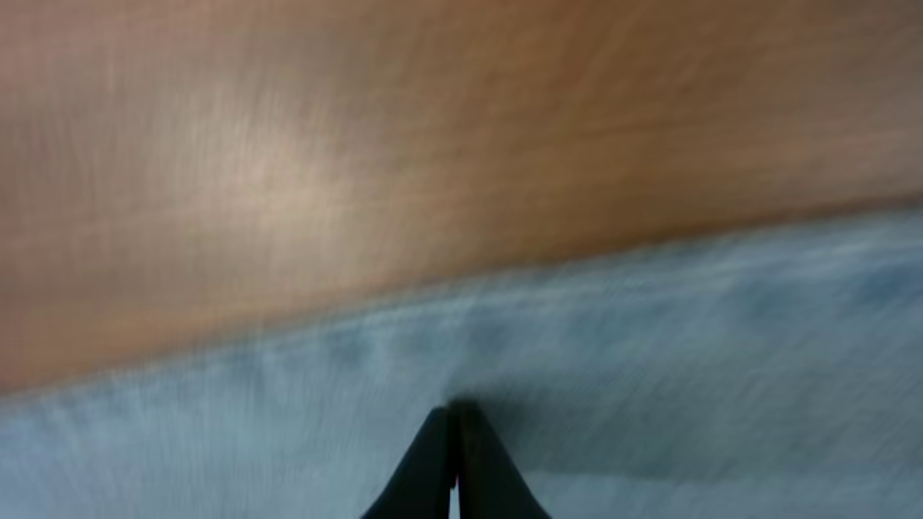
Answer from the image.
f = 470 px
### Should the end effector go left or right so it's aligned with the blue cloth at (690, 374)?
right

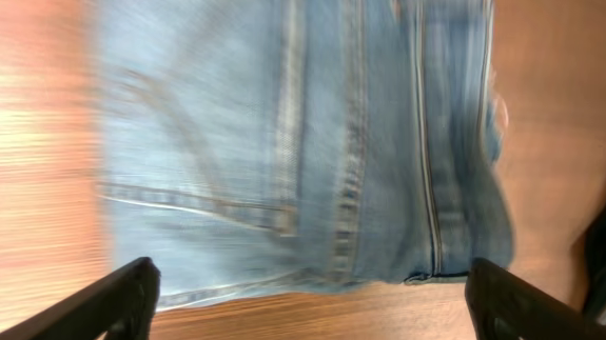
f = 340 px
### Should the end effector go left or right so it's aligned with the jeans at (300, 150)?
left

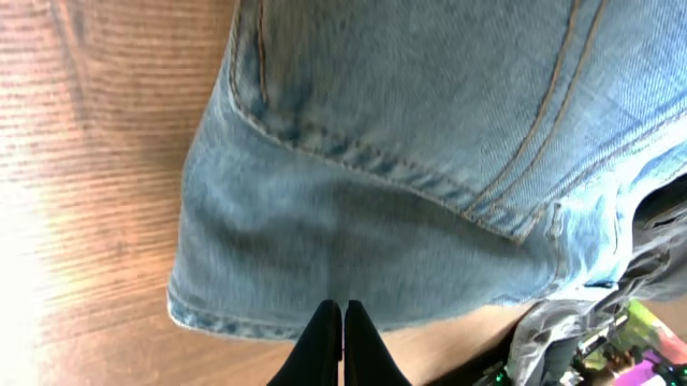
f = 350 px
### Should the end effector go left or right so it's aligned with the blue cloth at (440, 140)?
right

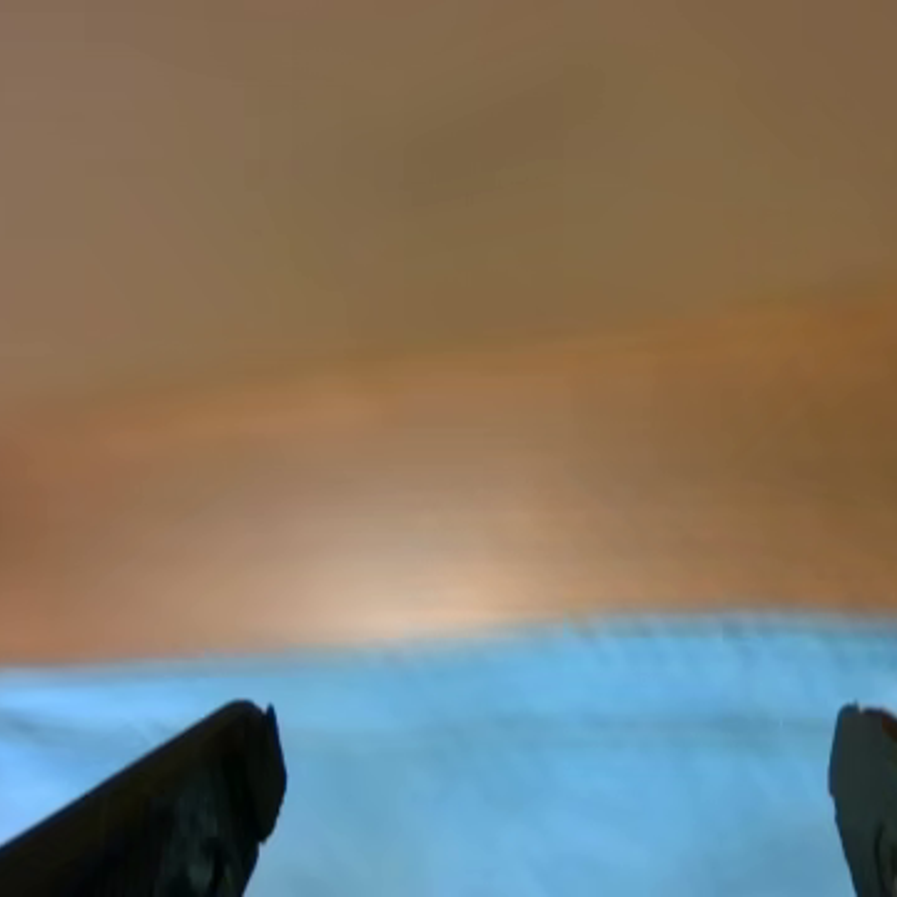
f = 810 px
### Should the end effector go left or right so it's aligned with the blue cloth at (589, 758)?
right

